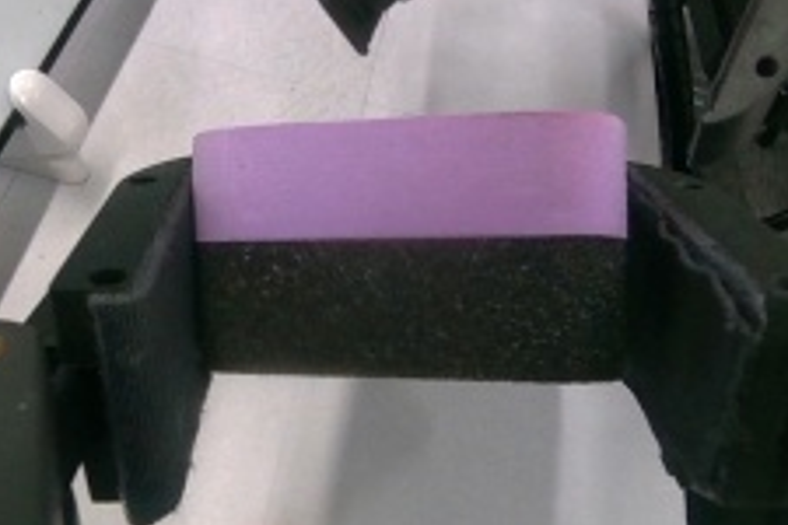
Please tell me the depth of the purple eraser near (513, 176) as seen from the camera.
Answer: Around 3.7 inches
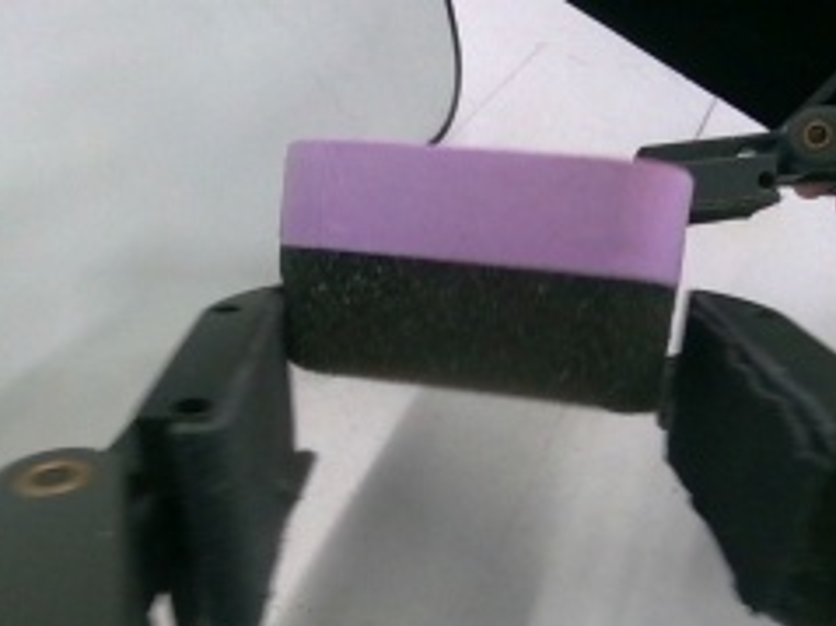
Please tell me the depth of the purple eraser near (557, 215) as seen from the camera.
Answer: Around 4.0 inches
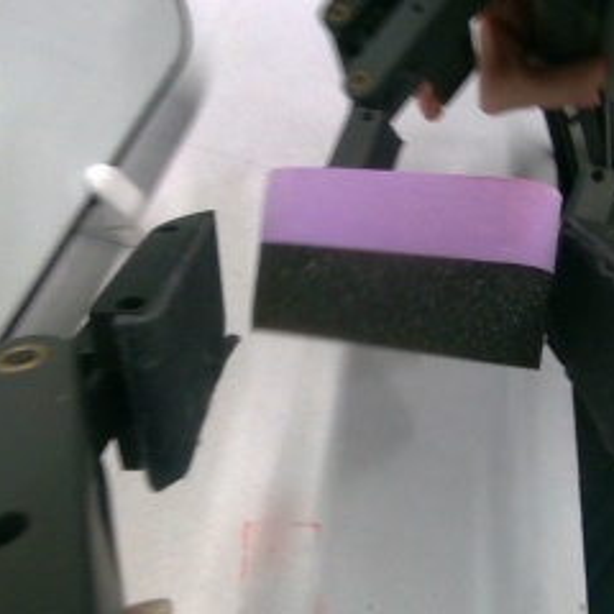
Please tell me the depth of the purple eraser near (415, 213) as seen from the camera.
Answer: Around 3.9 inches
